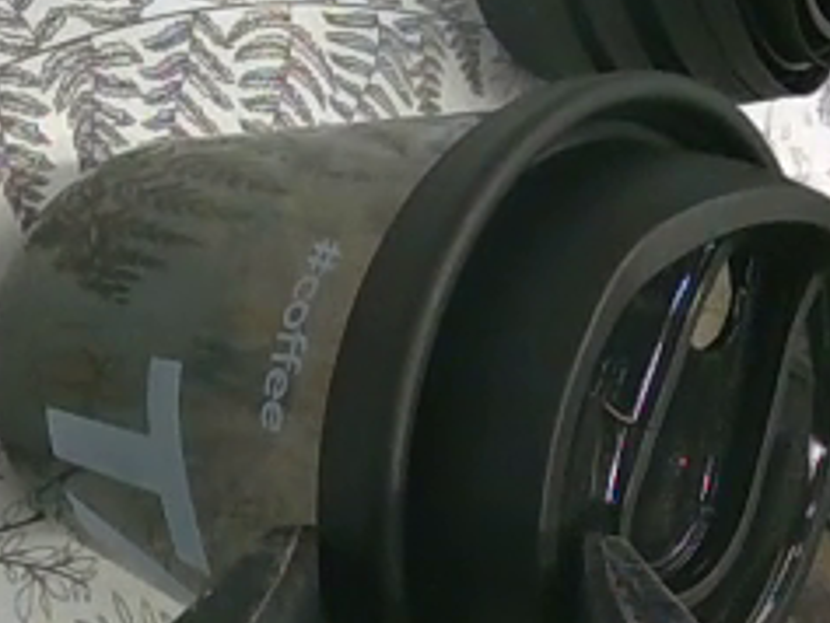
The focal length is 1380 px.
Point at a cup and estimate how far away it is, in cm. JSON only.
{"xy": [474, 341], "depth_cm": 14.5}
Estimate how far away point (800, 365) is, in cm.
18.0
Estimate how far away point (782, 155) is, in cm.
42.8
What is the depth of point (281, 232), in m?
0.158
